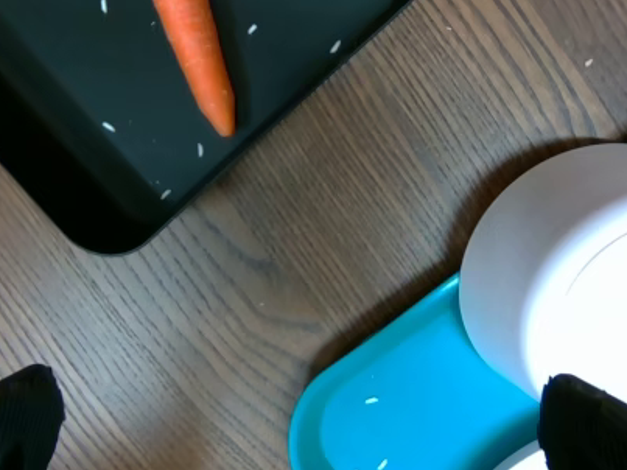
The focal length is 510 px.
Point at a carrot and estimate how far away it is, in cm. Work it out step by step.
Position in the image: (192, 36)
Endpoints: (168, 39), (214, 20)
Apparent size = √((214 - 168)² + (39 - 20)²) = 50 px
Actual size ≈ 2.1 cm
Distance = focal length × actual size / apparent size = 510 × 2.1 / 50 = 21.4 cm
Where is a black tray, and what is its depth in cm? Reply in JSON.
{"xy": [45, 67], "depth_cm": 23.7}
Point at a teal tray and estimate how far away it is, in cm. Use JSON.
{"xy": [409, 410], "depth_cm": 24.4}
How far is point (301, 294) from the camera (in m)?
0.245
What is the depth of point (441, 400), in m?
0.242
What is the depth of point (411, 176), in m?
0.232
